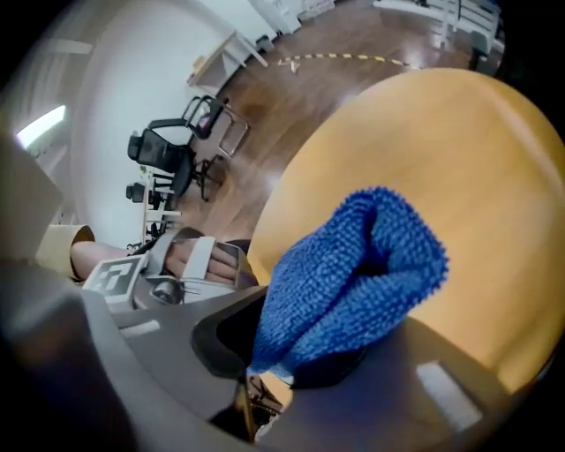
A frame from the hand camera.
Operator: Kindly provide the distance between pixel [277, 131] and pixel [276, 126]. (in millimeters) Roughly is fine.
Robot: 80 millimeters
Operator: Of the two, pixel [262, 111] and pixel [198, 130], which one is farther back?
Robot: Pixel [262, 111]
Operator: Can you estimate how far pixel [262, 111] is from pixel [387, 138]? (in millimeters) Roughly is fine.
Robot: 1745 millimeters
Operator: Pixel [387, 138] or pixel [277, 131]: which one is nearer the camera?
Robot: Pixel [387, 138]
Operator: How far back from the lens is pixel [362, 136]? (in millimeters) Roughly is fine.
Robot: 153 millimeters
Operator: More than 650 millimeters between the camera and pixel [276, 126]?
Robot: Yep
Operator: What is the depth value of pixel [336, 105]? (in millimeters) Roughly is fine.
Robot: 907 millimeters
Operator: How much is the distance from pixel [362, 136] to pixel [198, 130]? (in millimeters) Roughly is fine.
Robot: 1609 millimeters
